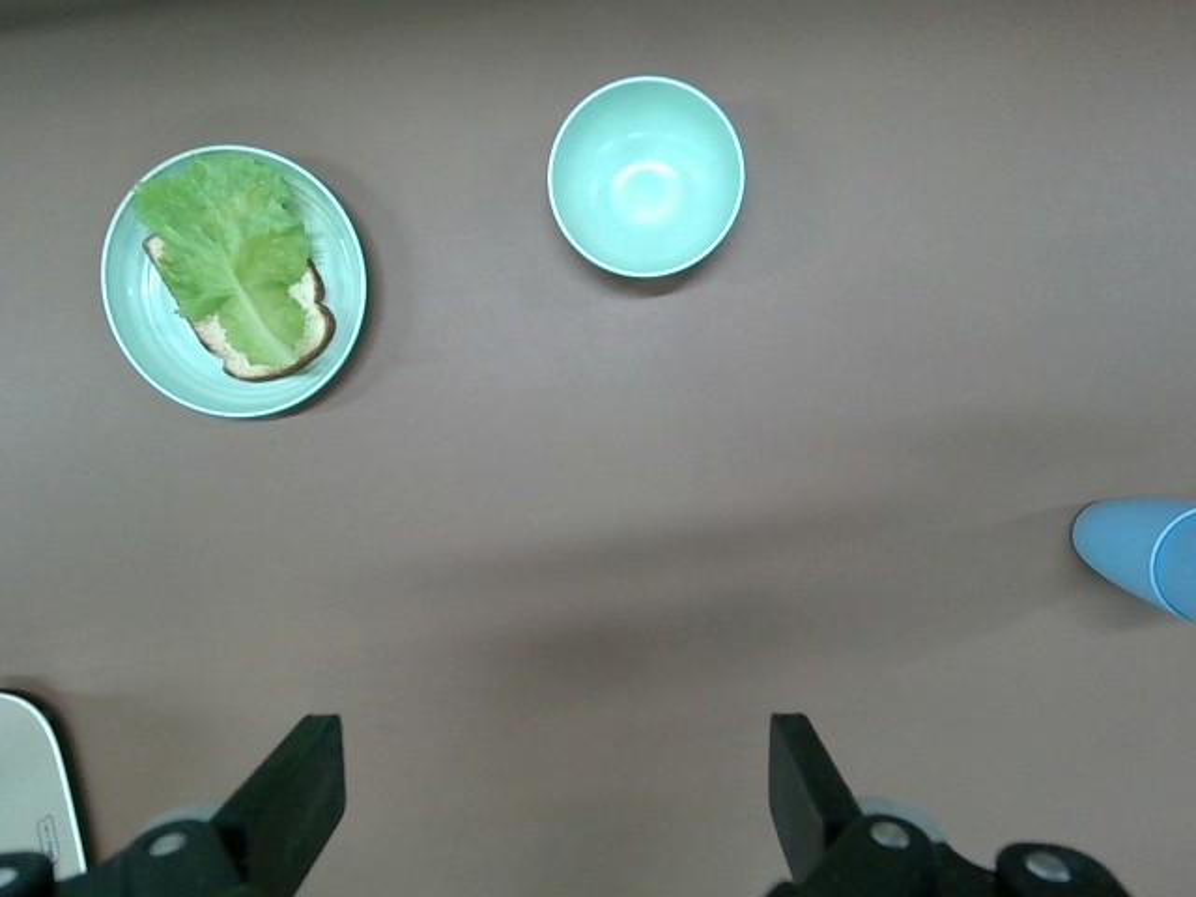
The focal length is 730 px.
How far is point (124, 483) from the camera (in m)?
0.573
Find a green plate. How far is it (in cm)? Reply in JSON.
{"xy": [156, 337], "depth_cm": 54.7}
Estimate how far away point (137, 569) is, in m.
0.579
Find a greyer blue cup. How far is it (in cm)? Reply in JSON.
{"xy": [1135, 541], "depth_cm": 48.8}
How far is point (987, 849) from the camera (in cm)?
58.6
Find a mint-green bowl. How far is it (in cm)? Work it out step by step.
Pixel: (645, 159)
Opposite edges: (646, 77), (646, 277)
Size in pixels = 277 - 77 = 200 px
Physical size ≈ 13.3 cm
Distance = focal length × physical size / size in pixels = 730 × 13.3 / 200 = 48.5 cm
